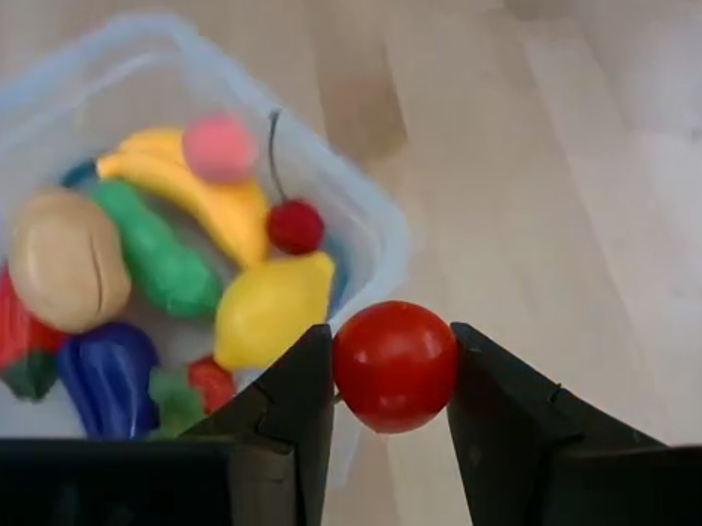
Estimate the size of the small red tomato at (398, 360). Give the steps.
Real span ≈ 2.3 cm
Edge pixels: (350, 409), (440, 319)
Span in the image = √((440 − 350)² + (409 − 319)²) = 127 px
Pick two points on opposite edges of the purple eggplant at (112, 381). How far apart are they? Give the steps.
Real span ≈ 3.1 cm
Edge pixels: (63, 381), (148, 381)
Span in the image = 148 − 63 = 85 px
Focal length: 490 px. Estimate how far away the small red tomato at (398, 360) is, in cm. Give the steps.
Depth = focal length × real span / span in the image = 490 × 2.3 / 127 = 8.9 cm
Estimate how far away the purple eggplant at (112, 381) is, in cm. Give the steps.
Depth = focal length × real span / span in the image = 490 × 3.1 / 85 = 17.9 cm
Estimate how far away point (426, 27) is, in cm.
32.3
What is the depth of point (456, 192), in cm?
27.5
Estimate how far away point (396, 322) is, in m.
0.085
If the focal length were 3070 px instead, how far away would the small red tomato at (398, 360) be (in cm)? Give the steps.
Depth = focal length × real span / span in the image = 3070 × 2.3 / 127 = 55.6 cm
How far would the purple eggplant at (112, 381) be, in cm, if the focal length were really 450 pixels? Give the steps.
Depth = focal length × real span / span in the image = 450 × 3.1 / 85 = 16.4 cm
